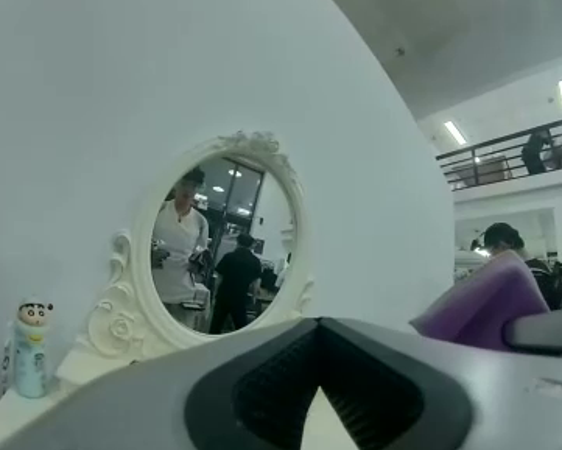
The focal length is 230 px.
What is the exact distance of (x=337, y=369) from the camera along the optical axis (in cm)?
9.3

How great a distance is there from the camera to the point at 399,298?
1.10m

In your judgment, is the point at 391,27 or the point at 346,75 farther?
the point at 391,27

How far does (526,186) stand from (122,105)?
402.2 cm

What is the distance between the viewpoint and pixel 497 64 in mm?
2621

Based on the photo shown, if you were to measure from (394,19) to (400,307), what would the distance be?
4.58 meters

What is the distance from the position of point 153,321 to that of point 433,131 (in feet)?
19.04

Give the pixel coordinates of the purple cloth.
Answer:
(484, 302)

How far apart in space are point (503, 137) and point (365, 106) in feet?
11.66

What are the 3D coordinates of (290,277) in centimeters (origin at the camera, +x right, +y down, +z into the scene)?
(3.1, 18.4, 80.8)

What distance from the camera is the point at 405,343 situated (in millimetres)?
78

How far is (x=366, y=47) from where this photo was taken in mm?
1221

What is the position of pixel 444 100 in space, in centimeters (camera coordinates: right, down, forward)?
(325.5, -250.5, 367.9)

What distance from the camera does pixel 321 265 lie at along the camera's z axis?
851 millimetres

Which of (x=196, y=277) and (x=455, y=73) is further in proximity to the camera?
(x=455, y=73)

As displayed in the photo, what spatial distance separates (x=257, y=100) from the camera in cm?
77.4

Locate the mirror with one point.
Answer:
[215, 253]

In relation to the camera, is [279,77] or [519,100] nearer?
[279,77]

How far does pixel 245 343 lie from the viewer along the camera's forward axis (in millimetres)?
89
